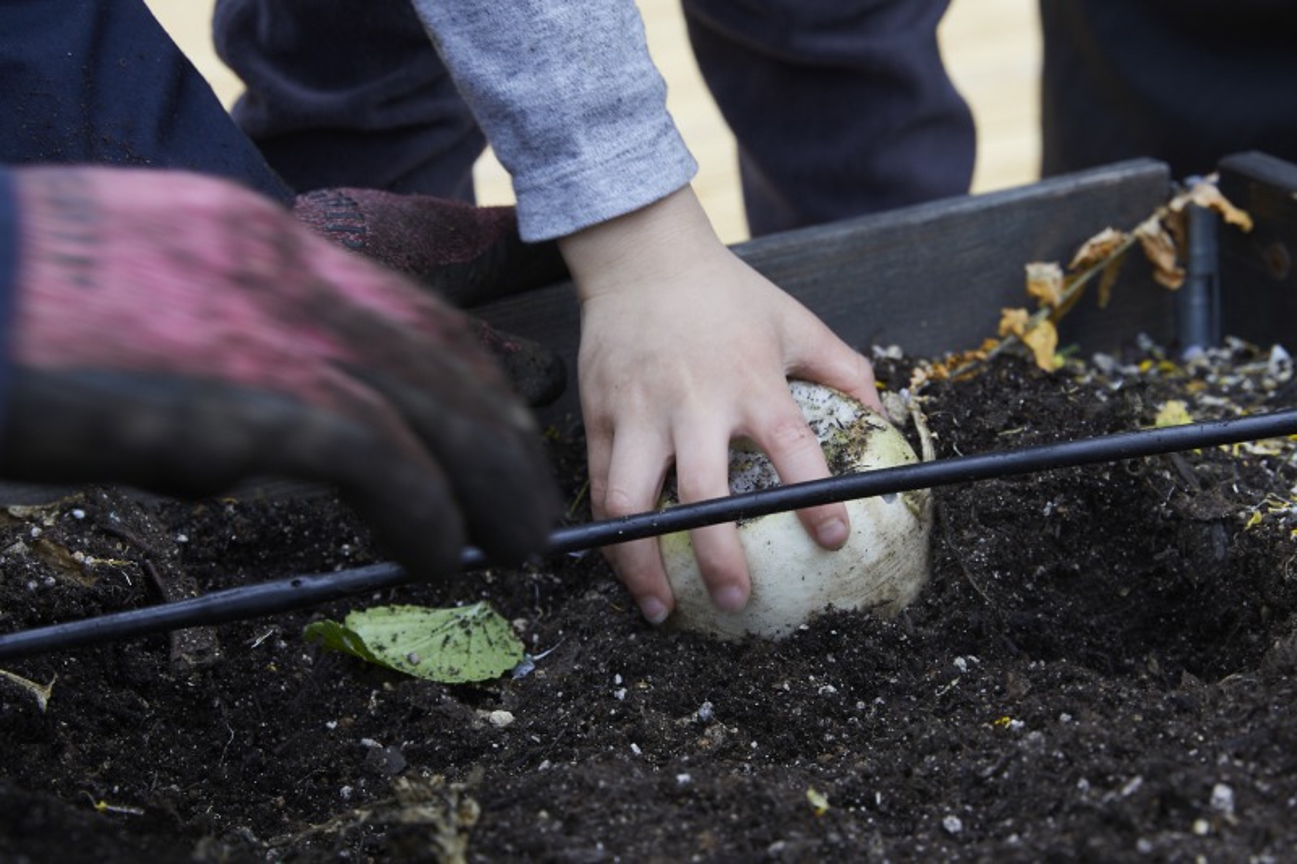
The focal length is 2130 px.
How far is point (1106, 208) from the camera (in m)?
0.990
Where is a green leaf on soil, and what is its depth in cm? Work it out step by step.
Location: (427, 641)
Edges: (303, 631), (522, 650)
Apparent span = sqrt((522 - 303)^2 + (650 - 631)^2) = 220 px
True span ≈ 8.4 cm
Distance from the camera = focal length * true span / apparent span = 2130 * 8.4 / 220 = 81.3 cm
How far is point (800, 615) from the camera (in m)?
0.789
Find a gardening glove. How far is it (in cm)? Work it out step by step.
Location: (449, 263)
Edges: (313, 192), (566, 370)
Apparent span = sqrt((566 - 313)^2 + (370 - 192)^2) = 309 px
True span ≈ 12.8 cm
Distance from the camera = focal length * true span / apparent span = 2130 * 12.8 / 309 = 88.2 cm
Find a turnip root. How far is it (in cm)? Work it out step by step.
Location: (795, 553)
Edges: (684, 628), (921, 430)
Apparent span = sqrt((921 - 684)^2 + (628 - 430)^2) = 309 px
True span ≈ 11.5 cm
Distance from the camera = focal length * true span / apparent span = 2130 * 11.5 / 309 = 79.3 cm
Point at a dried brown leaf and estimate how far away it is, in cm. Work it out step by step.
Location: (1211, 203)
Edges: (1181, 193), (1250, 219)
Apparent span = sqrt((1250 - 1181)^2 + (219 - 193)^2) = 74 px
True span ≈ 3.4 cm
Distance from the camera = focal length * true span / apparent span = 2130 * 3.4 / 74 = 97.9 cm
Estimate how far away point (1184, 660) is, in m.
0.798
